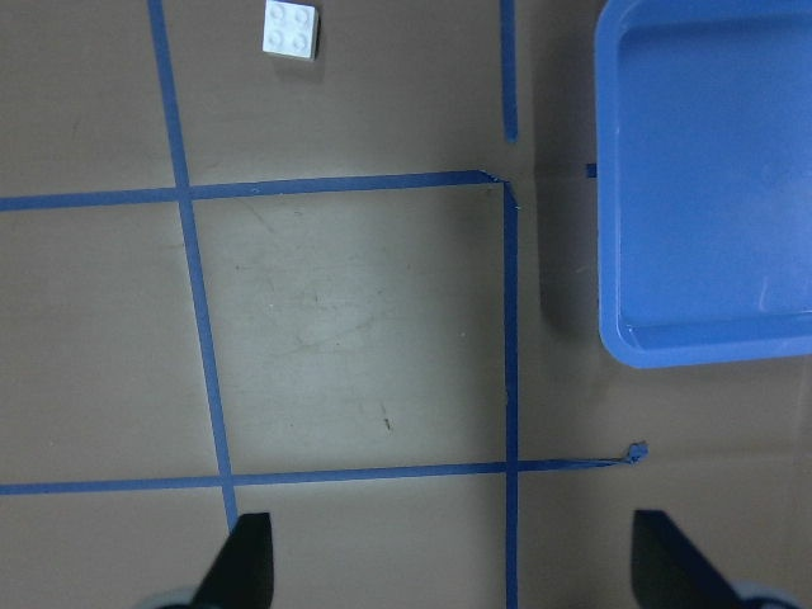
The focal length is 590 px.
[request] Which direction and how far sideways to align the fingertips with the tray at (712, 190) (centimeters)?
[reply] right 21.0
[request] Given the wrist camera frame, should the end effector be moved up or down to point directly at the tray at (712, 190)?
[reply] up
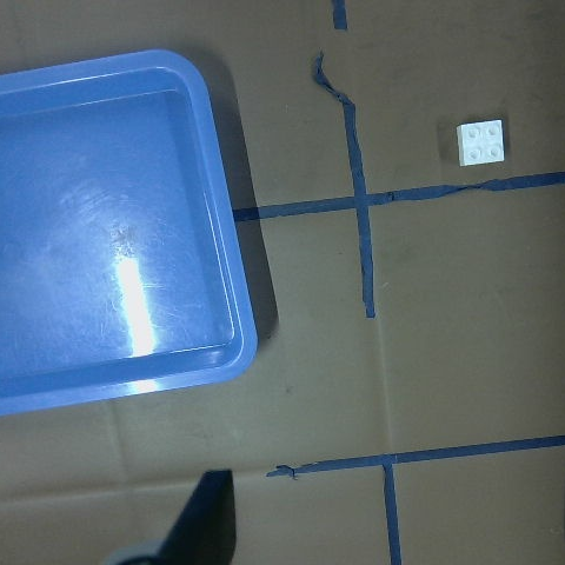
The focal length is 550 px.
[request] Which direction and how far sideways to align the fingertips with the tray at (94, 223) (centimeters)?
[reply] left 23.2
[request] Given the wrist camera frame, should the end effector be moved up or down to point directly at the tray?
[reply] up
